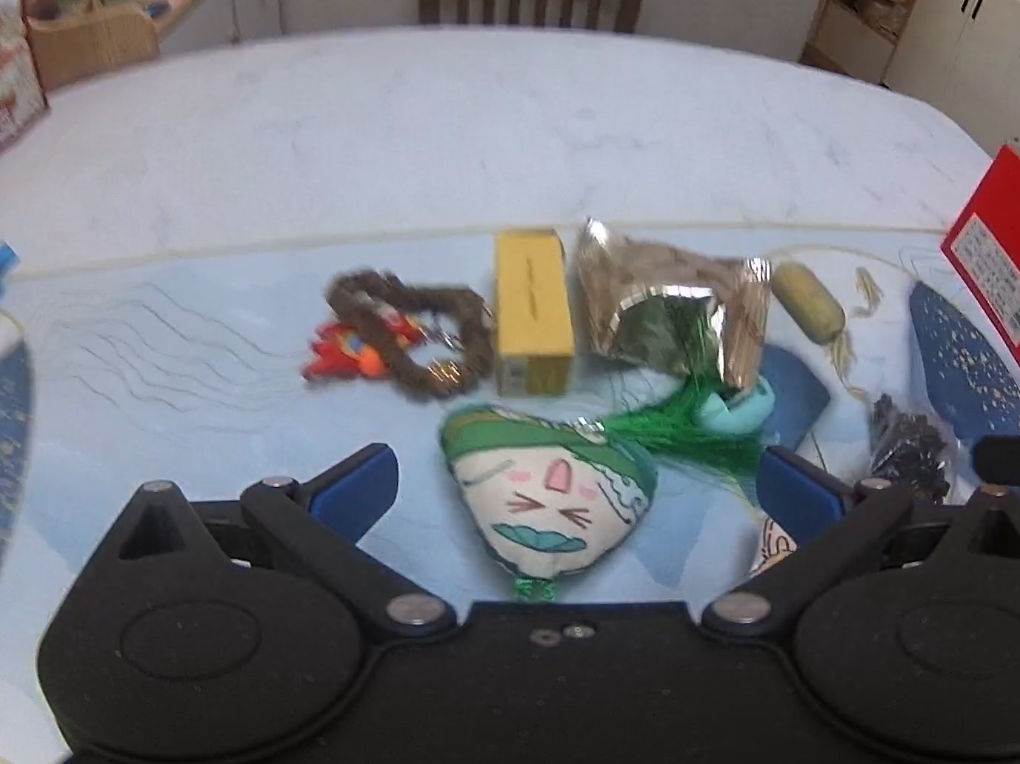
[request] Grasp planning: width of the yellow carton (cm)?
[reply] 3.1
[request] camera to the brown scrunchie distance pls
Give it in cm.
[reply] 22.8
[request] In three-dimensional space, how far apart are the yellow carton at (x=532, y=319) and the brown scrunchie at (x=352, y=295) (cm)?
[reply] 8.1
